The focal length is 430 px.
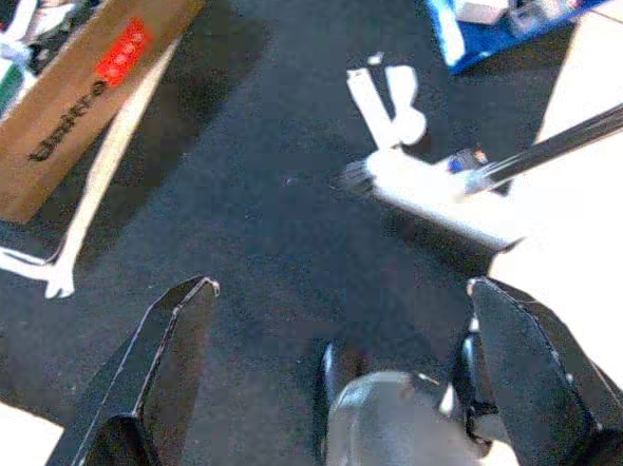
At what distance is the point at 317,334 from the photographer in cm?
64.7

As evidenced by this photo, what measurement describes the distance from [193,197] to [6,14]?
1.131ft

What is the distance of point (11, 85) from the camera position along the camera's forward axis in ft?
1.812

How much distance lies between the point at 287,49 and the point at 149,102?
0.791 ft

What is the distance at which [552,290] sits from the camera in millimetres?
669

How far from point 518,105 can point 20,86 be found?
2.403 feet

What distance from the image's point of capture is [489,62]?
0.708 meters

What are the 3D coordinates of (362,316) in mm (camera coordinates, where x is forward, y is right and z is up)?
(649, 77, -126)

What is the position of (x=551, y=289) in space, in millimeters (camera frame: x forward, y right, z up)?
(669, 378, -89)

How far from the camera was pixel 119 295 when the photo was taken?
2.141ft

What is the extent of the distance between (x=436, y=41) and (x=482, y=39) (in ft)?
0.246

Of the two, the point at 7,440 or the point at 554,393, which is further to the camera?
the point at 7,440

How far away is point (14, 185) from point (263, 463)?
1.713 ft

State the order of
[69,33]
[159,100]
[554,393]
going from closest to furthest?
[554,393], [69,33], [159,100]

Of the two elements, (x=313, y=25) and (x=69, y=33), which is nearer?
(x=69, y=33)

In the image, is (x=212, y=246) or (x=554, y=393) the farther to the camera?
(x=212, y=246)

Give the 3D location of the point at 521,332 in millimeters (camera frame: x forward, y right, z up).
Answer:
(87, 43, -20)

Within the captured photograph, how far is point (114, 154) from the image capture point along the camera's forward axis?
68.0cm

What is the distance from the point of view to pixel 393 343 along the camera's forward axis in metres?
0.645

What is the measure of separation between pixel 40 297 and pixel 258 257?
33.5 cm

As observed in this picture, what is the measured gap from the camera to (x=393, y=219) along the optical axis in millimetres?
672

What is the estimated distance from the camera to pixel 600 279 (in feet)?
2.218

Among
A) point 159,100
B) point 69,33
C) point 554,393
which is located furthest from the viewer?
point 159,100
